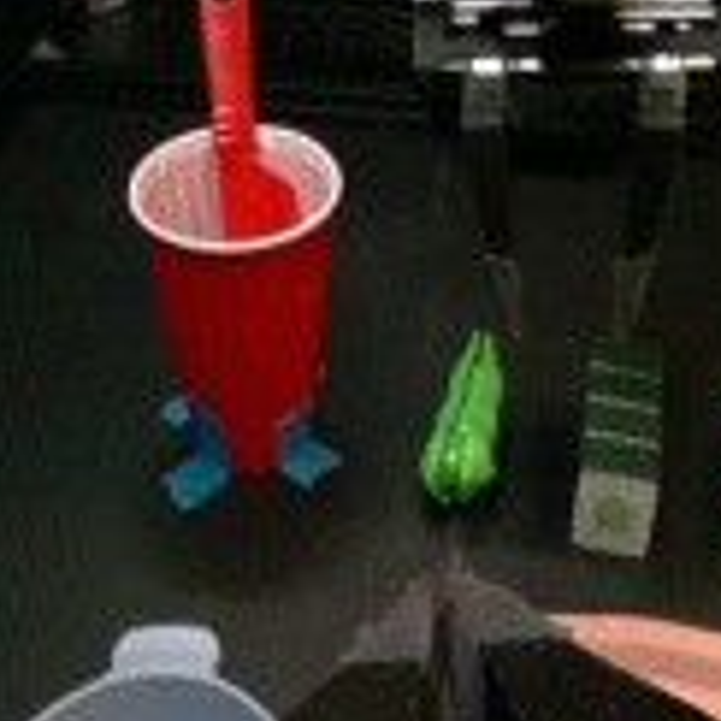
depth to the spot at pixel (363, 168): 0.722 meters.
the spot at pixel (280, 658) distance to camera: 0.425 meters.
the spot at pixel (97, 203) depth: 0.696 meters.
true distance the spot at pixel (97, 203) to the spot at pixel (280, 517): 0.297 meters.
